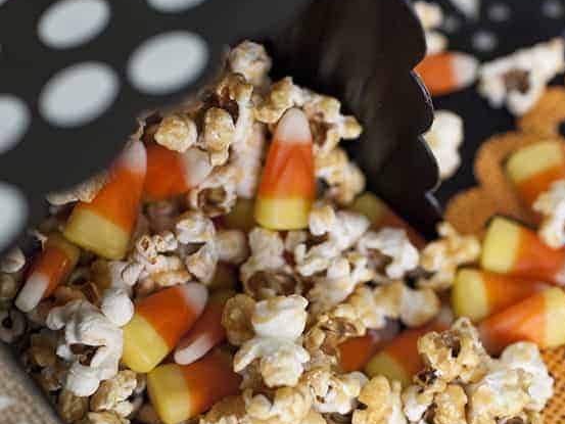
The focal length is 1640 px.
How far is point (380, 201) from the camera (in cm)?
29.5
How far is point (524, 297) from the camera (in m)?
0.29
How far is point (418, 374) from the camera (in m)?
0.27
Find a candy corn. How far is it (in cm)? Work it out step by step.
Pixel: (287, 176)
Endpoints: (279, 230), (297, 108)
Apparent size = sqrt((297 - 279)**2 + (230 - 108)**2) = 123 px
Real size ~ 2.1 cm
Depth = focal length * real size / apparent size = 1640 * 2.1 / 123 = 28.0 cm
